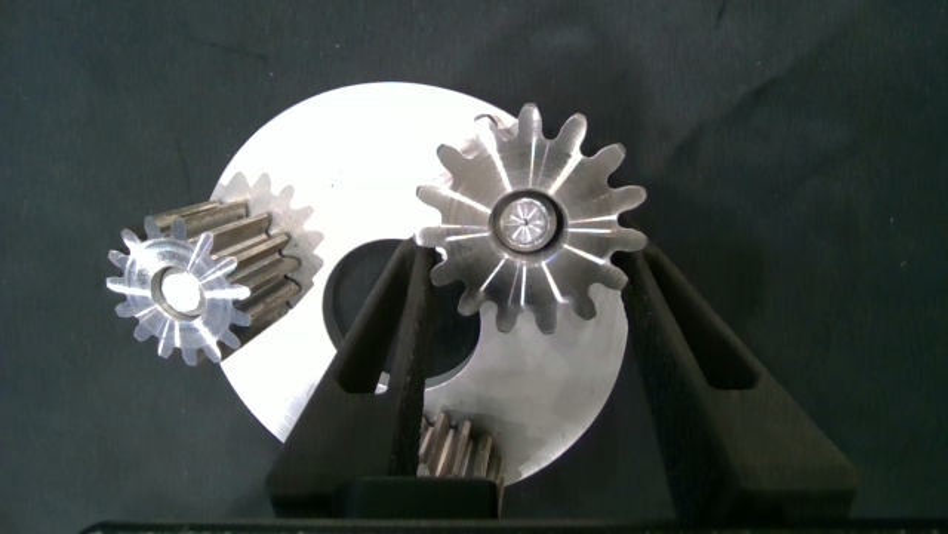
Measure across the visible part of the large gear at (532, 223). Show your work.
True size ~ 4.4 cm
Endpoints: (486, 132), (578, 315)
Apparent size = sqrt((578 - 486)**2 + (315 - 132)**2) = 205 px
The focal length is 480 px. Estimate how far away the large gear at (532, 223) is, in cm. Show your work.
Distance from the camera = focal length * true size / apparent size = 480 * 4.4 / 205 = 10.3 cm
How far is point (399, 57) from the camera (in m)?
0.135
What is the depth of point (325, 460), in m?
0.067
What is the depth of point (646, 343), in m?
0.096
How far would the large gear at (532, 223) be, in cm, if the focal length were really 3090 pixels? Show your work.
Distance from the camera = focal length * true size / apparent size = 3090 * 4.4 / 205 = 66.3 cm
